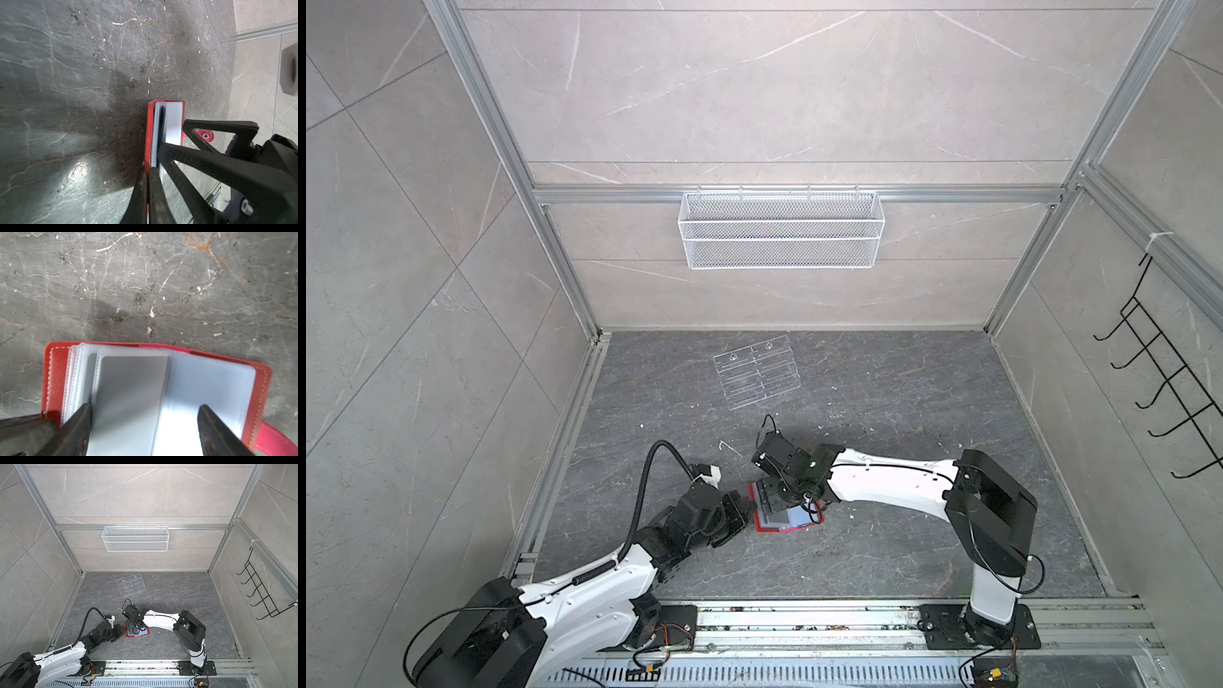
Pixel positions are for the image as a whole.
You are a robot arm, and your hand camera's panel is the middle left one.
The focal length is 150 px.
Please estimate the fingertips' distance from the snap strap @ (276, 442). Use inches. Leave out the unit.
4.1
